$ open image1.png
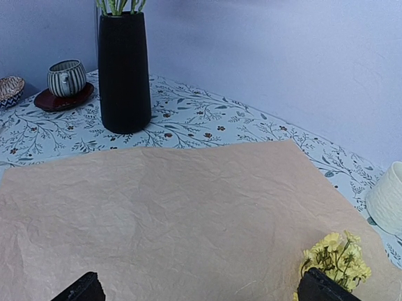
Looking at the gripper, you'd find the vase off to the left in this shot.
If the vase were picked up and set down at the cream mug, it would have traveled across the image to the right.
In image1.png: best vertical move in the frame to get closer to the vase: up
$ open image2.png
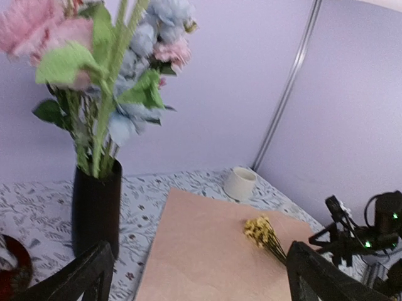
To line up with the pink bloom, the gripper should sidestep left.
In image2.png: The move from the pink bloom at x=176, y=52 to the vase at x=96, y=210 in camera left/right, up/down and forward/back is 11.7 cm left, 23.4 cm down and 2.0 cm back.
